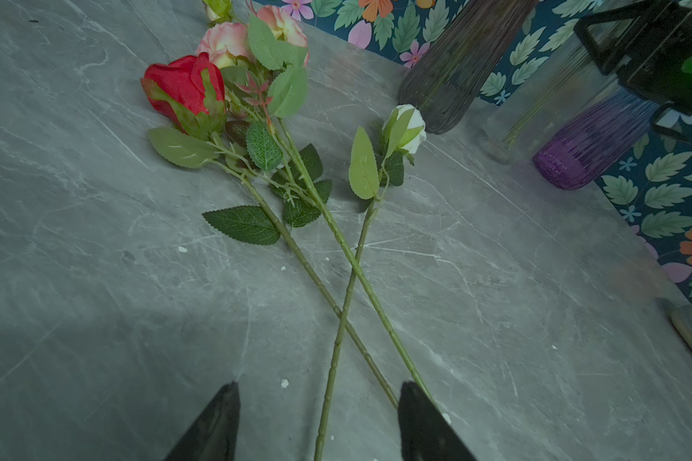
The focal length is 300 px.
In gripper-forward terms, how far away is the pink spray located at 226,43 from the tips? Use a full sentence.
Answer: The gripper's remaining advance to be level with the pink spray located at 226,43 is 9.2in.
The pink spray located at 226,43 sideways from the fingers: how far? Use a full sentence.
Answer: The side offset from the fingertips to the pink spray located at 226,43 works out to 3.1in to the left.
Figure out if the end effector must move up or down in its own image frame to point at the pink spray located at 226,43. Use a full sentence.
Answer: Going by the hand-eye camera, the hand must shift toward the pink spray located at 226,43 up.
